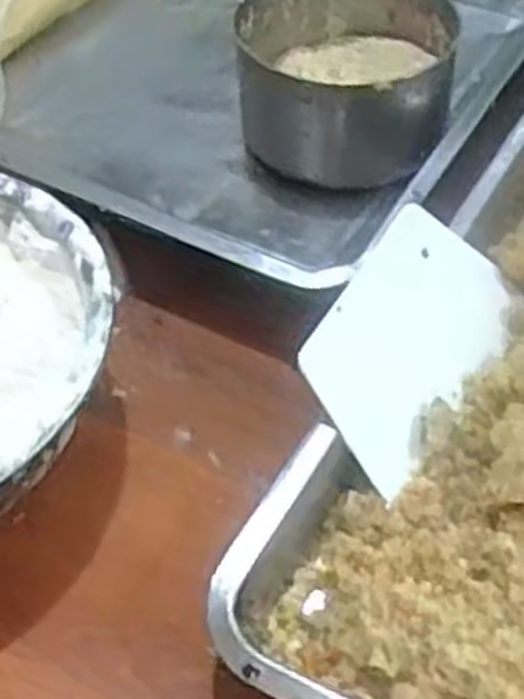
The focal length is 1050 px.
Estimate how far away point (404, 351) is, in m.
0.529
